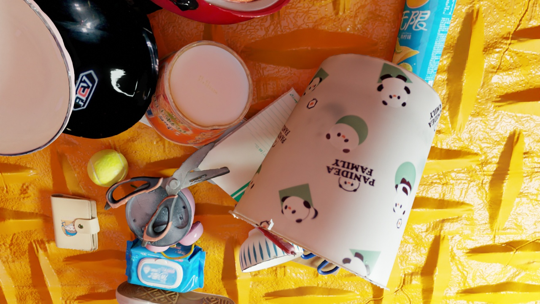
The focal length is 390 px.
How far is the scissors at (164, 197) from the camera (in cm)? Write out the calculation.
Edge pixels: (125, 215), (229, 171)
Real size across the line of sight ≈ 18.8 cm
Apparent size = √((229 − 125)² + (215 − 171)²) = 113 px
Distance = focal length × real size / apparent size = 390 × 18.8 / 113 = 64.9 cm
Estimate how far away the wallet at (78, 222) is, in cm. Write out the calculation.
Edge pixels: (75, 196), (75, 249)
Real size across the line of sight ≈ 10.1 cm
Apparent size = 249 − 196 = 53 px
Distance = focal length × real size / apparent size = 390 × 10.1 / 53 = 74.3 cm
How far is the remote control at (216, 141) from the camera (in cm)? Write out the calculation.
Edge pixels: (243, 118), (212, 184)
Real size across the line of sight ≈ 12.6 cm
Apparent size = √((243 − 212)² + (184 − 118)²) = 73 px
Distance = focal length × real size / apparent size = 390 × 12.6 / 73 = 67.3 cm
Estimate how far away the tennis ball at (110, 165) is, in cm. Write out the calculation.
Edge pixels: (87, 168), (128, 168)
Real size across the line of sight ≈ 7.1 cm
Apparent size = 128 − 87 = 41 px
Distance = focal length × real size / apparent size = 390 × 7.1 / 41 = 67.5 cm
